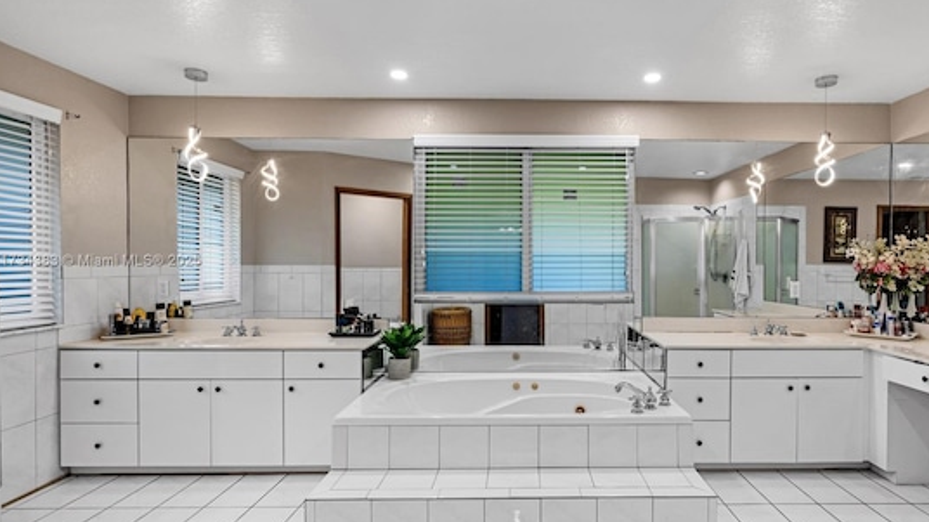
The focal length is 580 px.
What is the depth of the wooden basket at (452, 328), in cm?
402.3
